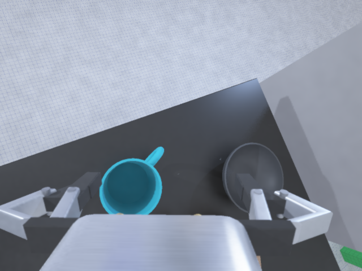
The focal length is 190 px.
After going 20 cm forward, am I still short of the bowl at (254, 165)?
yes

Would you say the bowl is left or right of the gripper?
right

